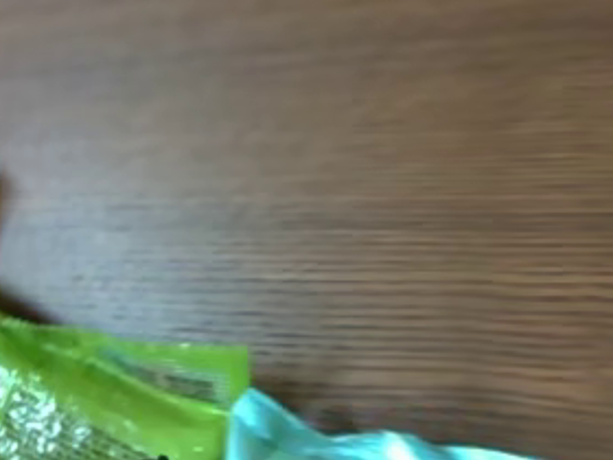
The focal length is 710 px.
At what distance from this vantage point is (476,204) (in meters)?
0.199

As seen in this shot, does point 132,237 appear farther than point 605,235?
Yes

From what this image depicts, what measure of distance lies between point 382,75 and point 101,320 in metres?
0.119

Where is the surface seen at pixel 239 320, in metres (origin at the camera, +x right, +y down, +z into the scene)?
(-0.020, 0.027, 0.215)

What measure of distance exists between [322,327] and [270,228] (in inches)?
1.41

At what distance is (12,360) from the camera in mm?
212

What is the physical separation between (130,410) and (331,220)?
0.079 m

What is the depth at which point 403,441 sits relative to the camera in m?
0.170

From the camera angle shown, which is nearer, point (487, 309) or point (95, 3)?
point (487, 309)

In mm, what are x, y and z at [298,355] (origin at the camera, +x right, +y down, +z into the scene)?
(-2, 36, 206)

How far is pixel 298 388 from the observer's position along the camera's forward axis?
203 millimetres

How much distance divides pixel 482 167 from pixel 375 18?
6.3 cm

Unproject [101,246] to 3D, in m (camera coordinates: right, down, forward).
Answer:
(-0.068, 0.006, 0.241)

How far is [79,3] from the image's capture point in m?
0.275

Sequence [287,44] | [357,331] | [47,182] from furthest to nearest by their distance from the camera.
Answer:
[47,182] > [287,44] > [357,331]

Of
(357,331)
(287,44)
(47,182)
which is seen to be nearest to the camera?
(357,331)

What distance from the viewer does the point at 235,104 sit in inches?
9.34

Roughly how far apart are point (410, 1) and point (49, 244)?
146 mm

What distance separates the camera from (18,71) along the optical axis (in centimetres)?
27.7

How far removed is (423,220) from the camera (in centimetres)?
20.3

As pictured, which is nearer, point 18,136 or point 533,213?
point 533,213

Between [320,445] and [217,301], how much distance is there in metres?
0.062

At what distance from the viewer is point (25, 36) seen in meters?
0.280
